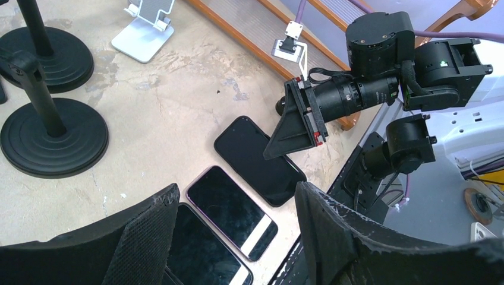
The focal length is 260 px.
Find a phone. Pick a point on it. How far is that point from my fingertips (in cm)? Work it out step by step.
Where the fingertips would meet: pixel (242, 188), depth ≈ 14.8 cm
Phone: pixel (216, 195), depth ≈ 38.3 cm
Ahead = object depth - fingertip depth = 38.3 - 14.8 = 23.5 cm
Right of the fingertips ≈ -5.2 cm
Down from the fingertips ≈ 5.1 cm
Distance = √(ahead² + right² + down²) = √(23.5² + (-5.2)² + 5.1²) = 24.6 cm
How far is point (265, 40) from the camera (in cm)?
58.7
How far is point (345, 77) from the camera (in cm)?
34.4
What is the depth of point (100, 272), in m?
0.07
